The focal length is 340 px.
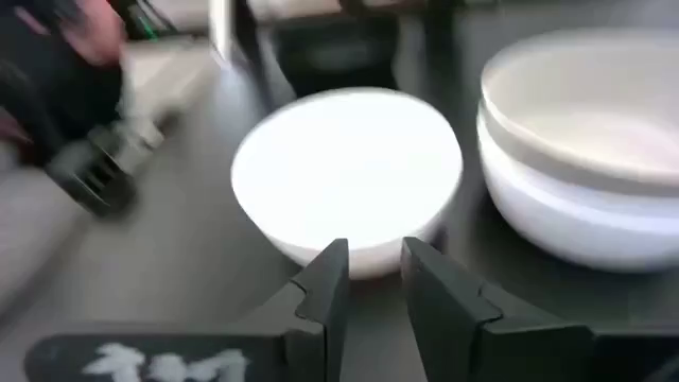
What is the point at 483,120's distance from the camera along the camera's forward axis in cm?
22.0

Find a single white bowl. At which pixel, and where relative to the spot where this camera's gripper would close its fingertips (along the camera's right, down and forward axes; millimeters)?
(345, 175), offset (-7, -34, 199)

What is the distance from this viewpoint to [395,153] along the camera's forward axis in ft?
0.987

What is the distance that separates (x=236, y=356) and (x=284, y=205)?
0.236m

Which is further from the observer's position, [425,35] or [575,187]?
[425,35]

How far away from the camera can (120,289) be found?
271mm

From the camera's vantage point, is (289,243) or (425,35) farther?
(425,35)

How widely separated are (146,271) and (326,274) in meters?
0.259

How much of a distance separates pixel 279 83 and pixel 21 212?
328mm

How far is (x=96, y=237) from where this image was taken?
0.317 m

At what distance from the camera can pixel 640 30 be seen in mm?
411

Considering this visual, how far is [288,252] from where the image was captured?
221mm

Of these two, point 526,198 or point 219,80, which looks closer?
point 526,198

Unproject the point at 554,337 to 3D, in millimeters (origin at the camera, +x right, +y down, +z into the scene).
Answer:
(25, 17, 41)

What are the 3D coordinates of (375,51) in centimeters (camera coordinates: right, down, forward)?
(3.7, -15.8, 38.3)

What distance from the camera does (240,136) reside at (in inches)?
15.47

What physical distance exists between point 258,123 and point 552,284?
0.332 meters

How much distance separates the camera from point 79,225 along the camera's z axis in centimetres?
33.2
